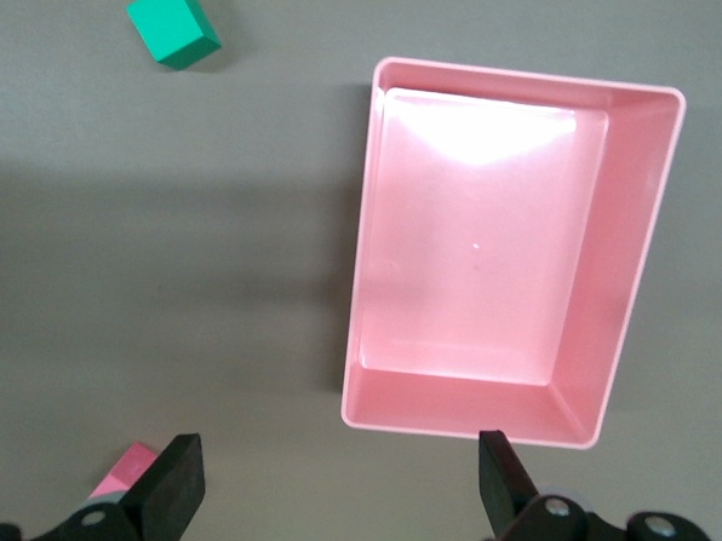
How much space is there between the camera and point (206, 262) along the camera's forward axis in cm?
50.2

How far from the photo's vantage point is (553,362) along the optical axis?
1.699 feet

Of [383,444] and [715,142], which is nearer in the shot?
[715,142]

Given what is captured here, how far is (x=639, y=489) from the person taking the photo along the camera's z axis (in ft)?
1.840

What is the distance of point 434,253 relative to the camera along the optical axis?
490mm

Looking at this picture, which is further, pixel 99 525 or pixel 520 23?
pixel 520 23

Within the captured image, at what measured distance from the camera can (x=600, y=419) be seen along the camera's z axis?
0.427 metres

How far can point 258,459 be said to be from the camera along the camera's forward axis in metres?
0.568

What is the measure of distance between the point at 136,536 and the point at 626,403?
0.565 metres

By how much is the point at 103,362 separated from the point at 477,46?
52.3cm

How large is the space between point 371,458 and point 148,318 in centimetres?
30.4

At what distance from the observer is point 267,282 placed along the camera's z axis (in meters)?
0.505

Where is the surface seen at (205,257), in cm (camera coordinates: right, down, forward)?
(-16.5, -1.4, 50.0)

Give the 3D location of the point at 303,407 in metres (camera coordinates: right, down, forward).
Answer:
(-0.067, 0.159, 0.546)

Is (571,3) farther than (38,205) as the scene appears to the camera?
No

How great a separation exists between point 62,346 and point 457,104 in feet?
1.656

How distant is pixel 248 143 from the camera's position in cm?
46.6

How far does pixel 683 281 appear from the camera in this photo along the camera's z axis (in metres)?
0.487

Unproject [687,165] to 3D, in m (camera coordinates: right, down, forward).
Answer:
(0.325, -0.105, 0.454)

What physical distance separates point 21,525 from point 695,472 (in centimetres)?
84.5

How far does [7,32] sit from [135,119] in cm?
13.4

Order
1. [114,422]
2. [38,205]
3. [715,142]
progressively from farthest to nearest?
[114,422] > [38,205] > [715,142]

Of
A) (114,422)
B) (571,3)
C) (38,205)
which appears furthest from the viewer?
(114,422)
